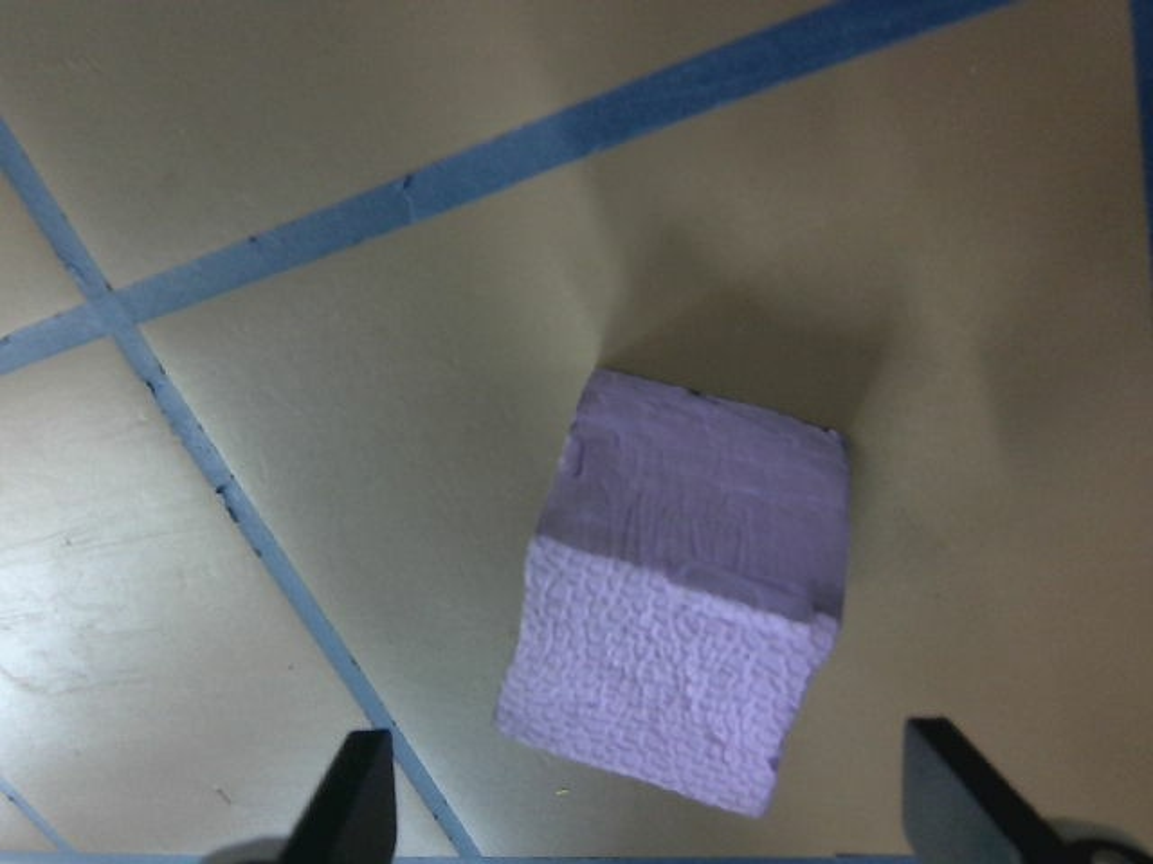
Operator: From where this photo was taken, how far away is the block?
Robot: 5.5 inches
Operator: Can you estimate how wide the block actually is?
Robot: 2.0 inches
Operator: I'd like the real length of the block, please.
Robot: 3.2 inches
